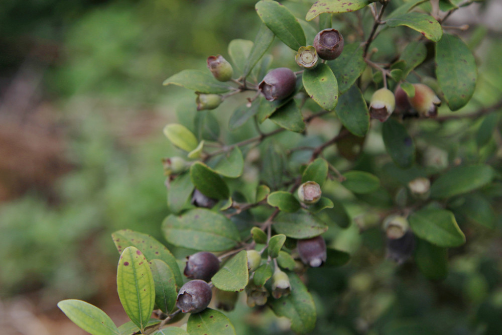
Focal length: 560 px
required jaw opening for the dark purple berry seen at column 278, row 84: 12 millimetres
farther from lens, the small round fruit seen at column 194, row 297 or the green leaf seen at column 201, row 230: The green leaf
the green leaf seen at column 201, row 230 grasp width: 14 millimetres
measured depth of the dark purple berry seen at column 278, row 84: 171 millimetres
